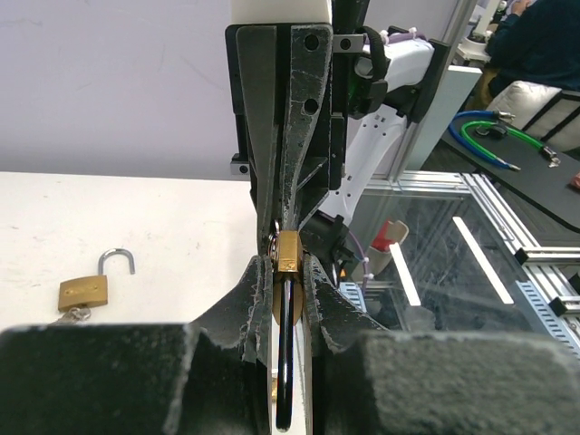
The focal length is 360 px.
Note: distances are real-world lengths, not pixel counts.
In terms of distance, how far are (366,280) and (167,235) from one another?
389 millimetres

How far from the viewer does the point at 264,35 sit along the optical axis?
7.40 inches

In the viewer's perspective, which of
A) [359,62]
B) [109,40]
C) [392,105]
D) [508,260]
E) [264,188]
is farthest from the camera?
[508,260]

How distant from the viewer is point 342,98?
22.1 centimetres

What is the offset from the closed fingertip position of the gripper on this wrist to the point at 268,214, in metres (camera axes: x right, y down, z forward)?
(-0.011, -0.021, 0.027)

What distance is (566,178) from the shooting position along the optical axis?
104.3cm

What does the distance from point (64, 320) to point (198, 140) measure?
44.2 centimetres

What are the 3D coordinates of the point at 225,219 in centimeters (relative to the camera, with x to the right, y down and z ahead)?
(-13.3, -0.3, 72.7)

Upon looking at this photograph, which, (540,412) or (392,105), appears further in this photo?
(392,105)

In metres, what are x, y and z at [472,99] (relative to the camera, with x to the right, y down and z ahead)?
(0.953, -0.638, 1.843)

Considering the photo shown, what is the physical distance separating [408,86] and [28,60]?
67.0cm

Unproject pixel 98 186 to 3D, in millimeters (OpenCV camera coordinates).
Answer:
(-408, -74, 750)

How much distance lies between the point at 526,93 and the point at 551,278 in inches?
41.26

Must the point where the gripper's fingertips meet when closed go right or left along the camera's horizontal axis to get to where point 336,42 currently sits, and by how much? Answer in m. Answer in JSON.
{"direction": "right", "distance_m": 0.026}

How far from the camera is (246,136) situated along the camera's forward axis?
0.232m

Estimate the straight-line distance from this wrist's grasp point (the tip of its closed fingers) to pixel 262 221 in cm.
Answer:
3.5

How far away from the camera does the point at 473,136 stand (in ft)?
3.800

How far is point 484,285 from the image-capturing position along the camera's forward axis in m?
0.706

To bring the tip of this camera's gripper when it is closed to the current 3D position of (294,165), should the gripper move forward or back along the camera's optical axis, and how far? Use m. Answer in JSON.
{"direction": "forward", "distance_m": 0.033}

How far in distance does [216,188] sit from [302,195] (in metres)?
0.602

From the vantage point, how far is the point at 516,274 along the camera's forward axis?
73.4 cm

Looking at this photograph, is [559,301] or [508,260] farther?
[508,260]

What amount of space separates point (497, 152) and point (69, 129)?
1.172 metres

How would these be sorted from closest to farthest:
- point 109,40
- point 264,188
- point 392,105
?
point 264,188, point 392,105, point 109,40

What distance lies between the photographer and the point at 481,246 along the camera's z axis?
2.588 ft

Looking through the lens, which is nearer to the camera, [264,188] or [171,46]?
[264,188]

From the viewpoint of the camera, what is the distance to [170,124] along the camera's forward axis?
2.488 ft
